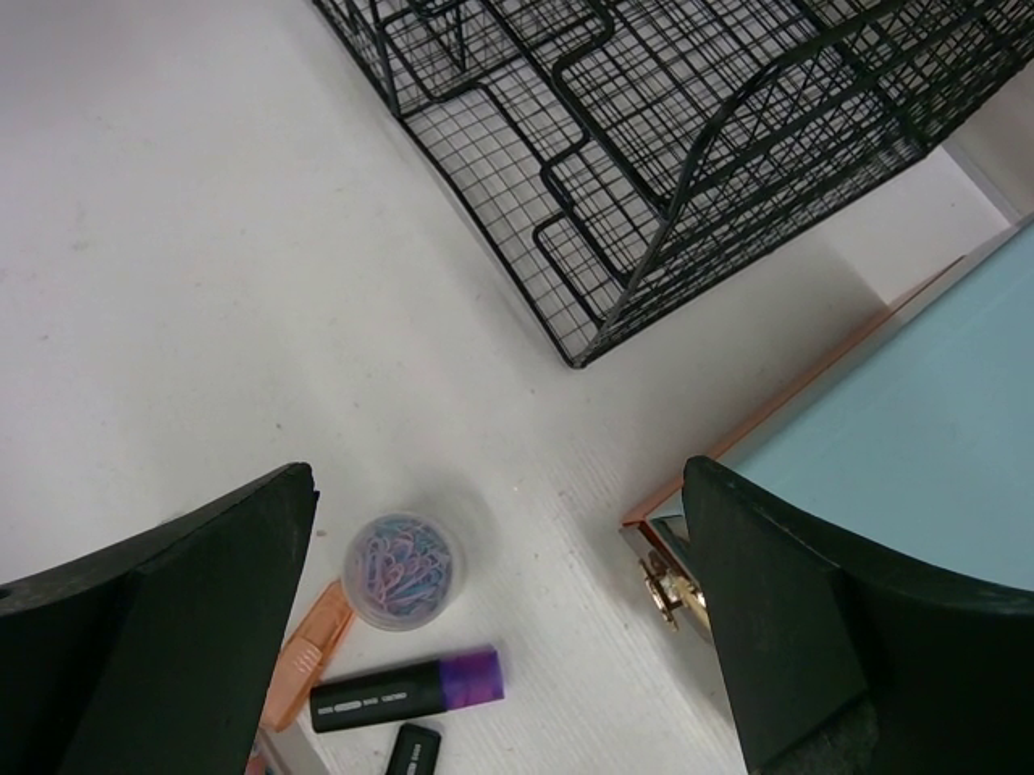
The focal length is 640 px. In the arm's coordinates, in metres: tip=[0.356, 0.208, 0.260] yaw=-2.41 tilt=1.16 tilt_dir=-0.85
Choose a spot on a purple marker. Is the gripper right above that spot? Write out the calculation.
Purple marker: pixel (432, 687)
Where the gripper would land: (498, 538)
Gap right in the picture ≈ -0.035 m
Gap up in the picture ≈ -0.078 m
Picture right, in the arm's axes = (cos(yaw), sin(yaw)) = (cos(-2.41), sin(-2.41)) = (-0.744, -0.668)
Picture up, in the arm's axes = (-sin(yaw), cos(yaw)) = (0.668, -0.744)
Move = gap right × picture right + gap up × picture up = -0.035 × (-0.744, -0.668) + (-0.078) × (0.668, -0.744) = (-0.026, 0.081) m
Goal = tip + move = (0.356, 0.208) + (-0.026, 0.081) = (0.330, 0.289) m
Distance to move = √((-0.026)² + 0.081²) = 0.085 m
Lined up (within 0.02 m)? 0.085 ≥ 0.02, so no
